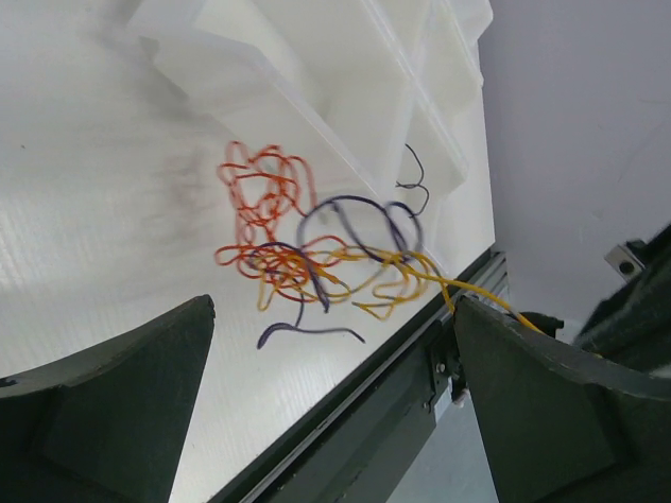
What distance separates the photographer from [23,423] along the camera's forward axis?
6.0cm

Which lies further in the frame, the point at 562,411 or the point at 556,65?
the point at 556,65

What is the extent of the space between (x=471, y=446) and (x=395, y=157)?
57.0 cm

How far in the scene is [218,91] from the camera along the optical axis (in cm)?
24.0

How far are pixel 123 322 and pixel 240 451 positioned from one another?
0.134 metres

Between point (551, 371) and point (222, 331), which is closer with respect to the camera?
point (551, 371)

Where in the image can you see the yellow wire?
(476, 288)

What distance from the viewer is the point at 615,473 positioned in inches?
2.53

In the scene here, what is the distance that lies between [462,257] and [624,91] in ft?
1.247

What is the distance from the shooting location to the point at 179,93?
0.259m

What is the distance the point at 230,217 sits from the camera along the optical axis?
292 mm

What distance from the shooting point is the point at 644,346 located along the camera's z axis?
4.48 inches

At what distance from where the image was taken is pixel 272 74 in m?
0.217

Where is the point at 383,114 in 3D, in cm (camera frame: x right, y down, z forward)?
(3.9, -11.0, 33.3)

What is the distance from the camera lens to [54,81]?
20.4 cm

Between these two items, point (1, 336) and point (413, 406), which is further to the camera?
point (413, 406)

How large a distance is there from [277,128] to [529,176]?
66.2 cm

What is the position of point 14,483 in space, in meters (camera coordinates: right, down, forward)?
(-0.048, 0.035, 0.062)
